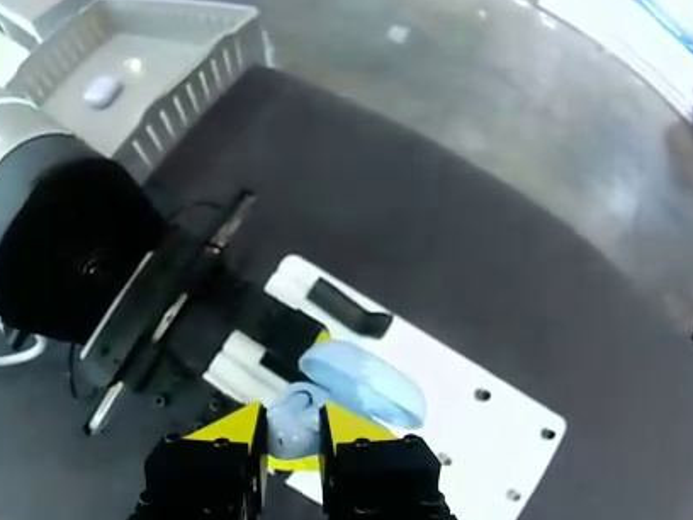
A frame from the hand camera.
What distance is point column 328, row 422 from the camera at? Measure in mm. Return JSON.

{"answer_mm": 104}

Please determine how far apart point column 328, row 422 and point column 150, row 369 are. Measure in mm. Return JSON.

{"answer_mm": 77}

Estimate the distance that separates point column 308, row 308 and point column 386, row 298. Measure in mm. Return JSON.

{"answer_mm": 63}

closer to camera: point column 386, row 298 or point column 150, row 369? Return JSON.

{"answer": "point column 150, row 369"}

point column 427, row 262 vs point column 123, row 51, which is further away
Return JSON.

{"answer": "point column 123, row 51"}

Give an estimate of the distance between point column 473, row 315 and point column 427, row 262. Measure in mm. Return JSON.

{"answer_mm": 59}

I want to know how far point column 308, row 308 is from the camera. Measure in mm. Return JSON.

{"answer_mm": 278}

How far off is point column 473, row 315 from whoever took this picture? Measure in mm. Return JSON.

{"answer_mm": 288}

